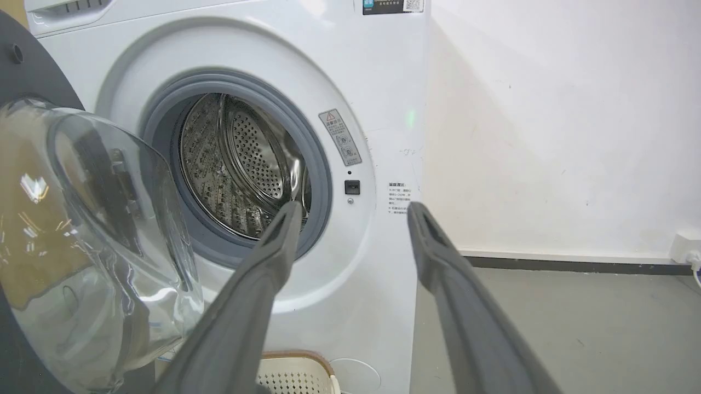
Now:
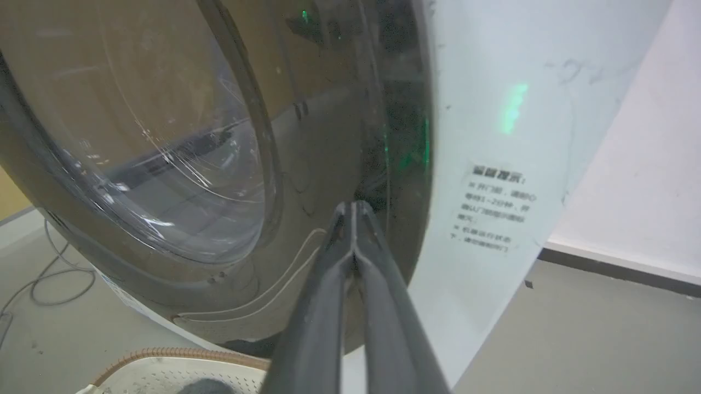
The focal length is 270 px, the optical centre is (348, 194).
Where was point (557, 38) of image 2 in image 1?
[403, 144]
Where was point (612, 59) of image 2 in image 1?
[418, 147]
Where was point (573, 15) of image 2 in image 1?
[405, 138]
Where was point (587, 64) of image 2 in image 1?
[413, 149]
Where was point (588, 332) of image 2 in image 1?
[543, 317]
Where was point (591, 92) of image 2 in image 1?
[417, 156]
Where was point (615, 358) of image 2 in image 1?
[566, 331]
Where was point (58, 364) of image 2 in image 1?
out of view
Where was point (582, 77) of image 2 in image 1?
[413, 153]
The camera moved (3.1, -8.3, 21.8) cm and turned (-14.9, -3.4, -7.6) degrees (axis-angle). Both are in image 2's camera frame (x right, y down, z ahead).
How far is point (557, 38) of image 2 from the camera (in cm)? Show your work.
Match in image 1: (403, 144)
Lens distortion: too large to triangulate
Depth by eye ≈ 8.7 cm
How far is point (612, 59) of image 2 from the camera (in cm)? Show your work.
Match in image 1: (418, 147)
Lens distortion: too large to triangulate
Depth by eye ≈ 8.4 cm
